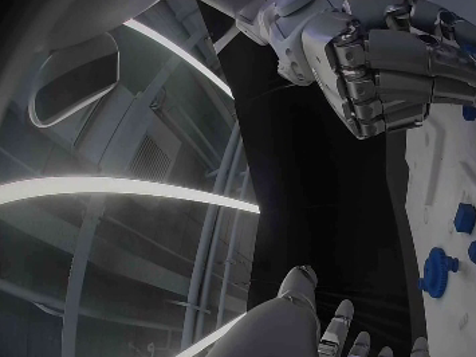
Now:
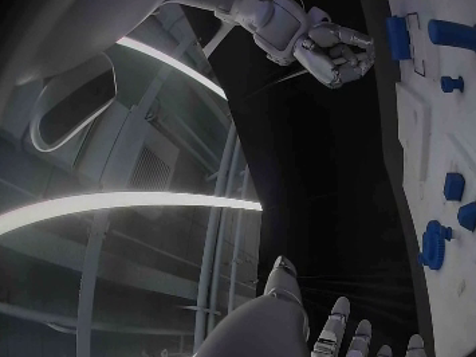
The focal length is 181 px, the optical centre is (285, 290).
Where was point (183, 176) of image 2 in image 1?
[182, 169]
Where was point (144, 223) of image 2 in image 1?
[139, 212]
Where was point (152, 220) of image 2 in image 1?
[148, 210]
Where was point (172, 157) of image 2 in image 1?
[173, 149]
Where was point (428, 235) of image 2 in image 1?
[431, 262]
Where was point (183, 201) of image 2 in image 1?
[181, 195]
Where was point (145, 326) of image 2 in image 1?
[133, 317]
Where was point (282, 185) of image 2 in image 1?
[281, 191]
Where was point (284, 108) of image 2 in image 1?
[290, 113]
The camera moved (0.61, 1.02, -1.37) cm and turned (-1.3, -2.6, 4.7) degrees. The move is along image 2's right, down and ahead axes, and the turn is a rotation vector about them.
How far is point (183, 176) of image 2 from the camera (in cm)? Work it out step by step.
In image 1: (182, 169)
Lens distortion: too large to triangulate
Estimated depth ≈ 214.3 cm
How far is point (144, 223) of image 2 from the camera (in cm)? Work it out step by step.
In image 1: (139, 212)
Lens distortion: too large to triangulate
Estimated depth ≈ 178.1 cm
